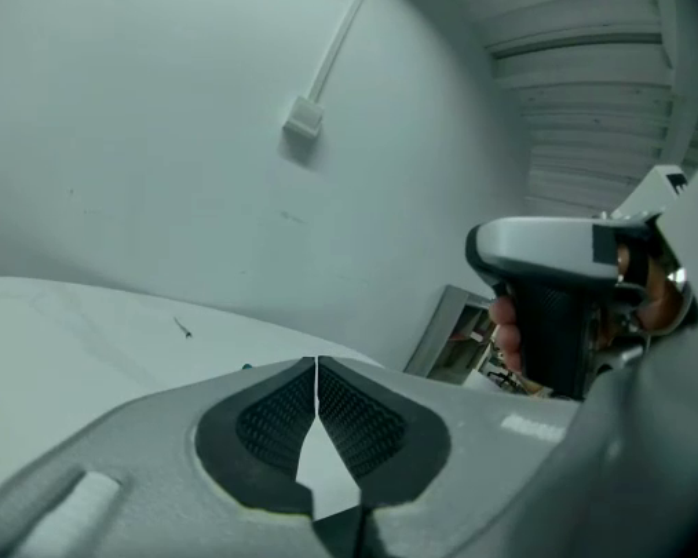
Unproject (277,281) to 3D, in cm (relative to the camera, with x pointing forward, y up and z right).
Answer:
(61.4, -1.1, -21.9)

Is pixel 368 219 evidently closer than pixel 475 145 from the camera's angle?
Yes

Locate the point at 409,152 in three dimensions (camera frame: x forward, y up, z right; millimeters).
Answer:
(701, 474, 242)

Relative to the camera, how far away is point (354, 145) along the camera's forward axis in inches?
22.78

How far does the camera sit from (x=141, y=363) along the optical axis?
25.8 cm

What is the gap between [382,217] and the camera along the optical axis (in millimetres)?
741

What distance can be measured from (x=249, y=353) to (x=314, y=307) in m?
0.310

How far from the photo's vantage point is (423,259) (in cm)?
97.0

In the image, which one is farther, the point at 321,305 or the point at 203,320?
the point at 321,305

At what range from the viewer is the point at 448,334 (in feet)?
3.668

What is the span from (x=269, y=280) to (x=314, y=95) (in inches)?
22.16

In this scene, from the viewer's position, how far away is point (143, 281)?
0.395m

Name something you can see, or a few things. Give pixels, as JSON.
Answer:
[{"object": "tabletop", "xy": [21, 346]}]

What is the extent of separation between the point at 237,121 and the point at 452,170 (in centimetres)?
92.1

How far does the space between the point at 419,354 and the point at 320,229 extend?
3.239ft

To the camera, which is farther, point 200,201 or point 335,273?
point 335,273

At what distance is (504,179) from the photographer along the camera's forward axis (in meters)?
1.223

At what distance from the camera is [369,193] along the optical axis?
2.214 ft
